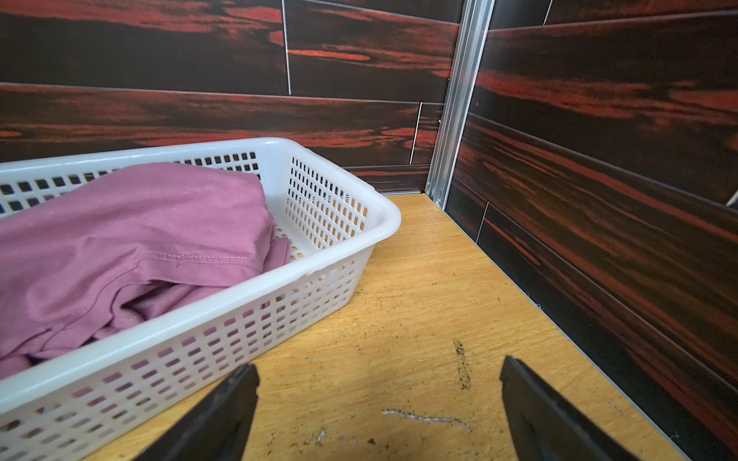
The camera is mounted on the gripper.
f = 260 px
Distance of the white basket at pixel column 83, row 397 from the gripper fingertips (centimetres)?
roughly 15.3 cm
